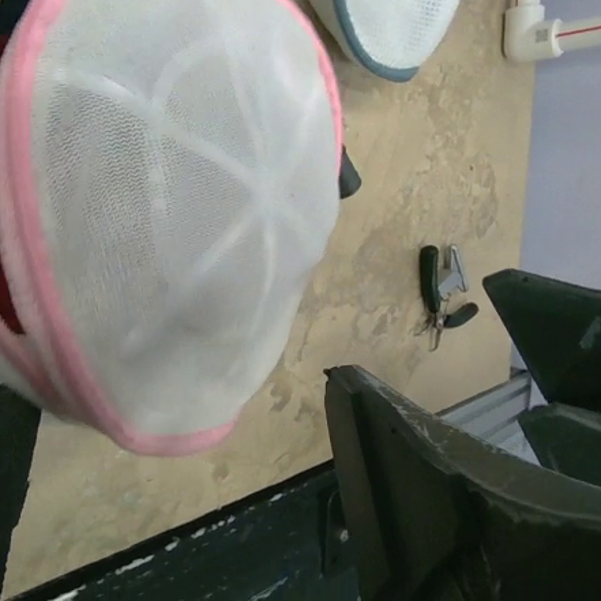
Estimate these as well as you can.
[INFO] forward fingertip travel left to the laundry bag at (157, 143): 32 mm
